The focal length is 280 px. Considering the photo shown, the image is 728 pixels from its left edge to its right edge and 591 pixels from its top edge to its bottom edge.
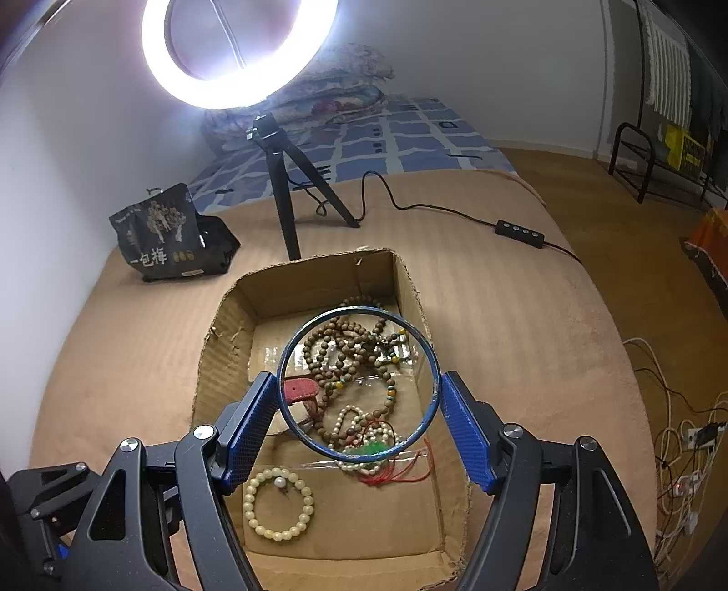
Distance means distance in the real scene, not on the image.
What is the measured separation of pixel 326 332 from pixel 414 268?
130mm

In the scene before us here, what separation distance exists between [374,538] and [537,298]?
0.893 ft

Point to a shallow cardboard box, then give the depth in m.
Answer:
[219, 355], 0.221 m

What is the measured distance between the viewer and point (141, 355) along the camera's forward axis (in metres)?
0.30

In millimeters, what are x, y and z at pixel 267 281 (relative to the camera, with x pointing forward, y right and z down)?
(263, -89, -20)

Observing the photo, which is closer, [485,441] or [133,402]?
[485,441]

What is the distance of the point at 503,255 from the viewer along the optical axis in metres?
0.30

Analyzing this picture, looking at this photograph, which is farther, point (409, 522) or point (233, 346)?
point (233, 346)

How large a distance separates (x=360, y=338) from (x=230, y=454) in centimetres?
18.1

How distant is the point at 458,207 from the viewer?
38.4cm

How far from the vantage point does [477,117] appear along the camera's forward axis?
47.05 inches

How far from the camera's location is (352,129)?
800 millimetres

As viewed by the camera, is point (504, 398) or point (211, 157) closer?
point (504, 398)

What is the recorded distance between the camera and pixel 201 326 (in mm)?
315

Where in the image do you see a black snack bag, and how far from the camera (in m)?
(166, 237), 0.347 m

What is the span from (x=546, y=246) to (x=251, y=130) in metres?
0.40

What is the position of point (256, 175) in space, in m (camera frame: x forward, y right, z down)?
(0.653, -0.269, -0.336)

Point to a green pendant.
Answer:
(373, 450)

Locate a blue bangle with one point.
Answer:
(284,357)

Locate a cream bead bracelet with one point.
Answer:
(279, 505)

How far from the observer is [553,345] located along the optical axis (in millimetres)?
218

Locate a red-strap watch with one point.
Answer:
(298,390)

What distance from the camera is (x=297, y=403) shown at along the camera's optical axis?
226 mm
